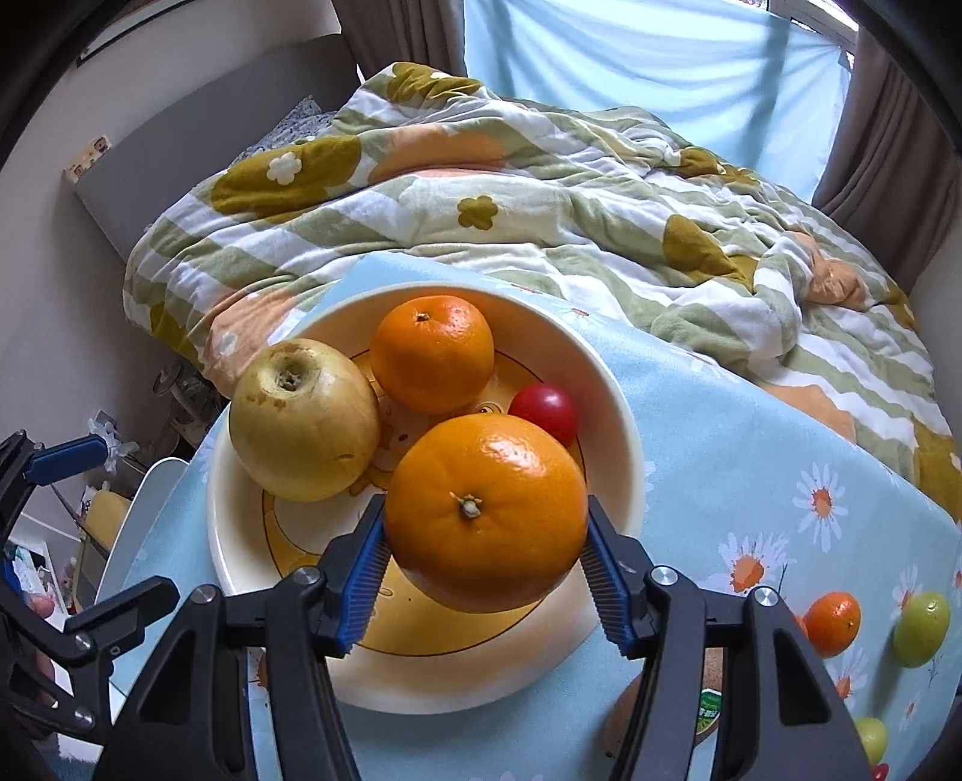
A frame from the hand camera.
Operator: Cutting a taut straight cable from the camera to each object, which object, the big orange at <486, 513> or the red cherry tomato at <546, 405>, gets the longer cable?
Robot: the red cherry tomato
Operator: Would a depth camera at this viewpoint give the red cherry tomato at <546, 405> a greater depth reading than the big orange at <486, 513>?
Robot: yes
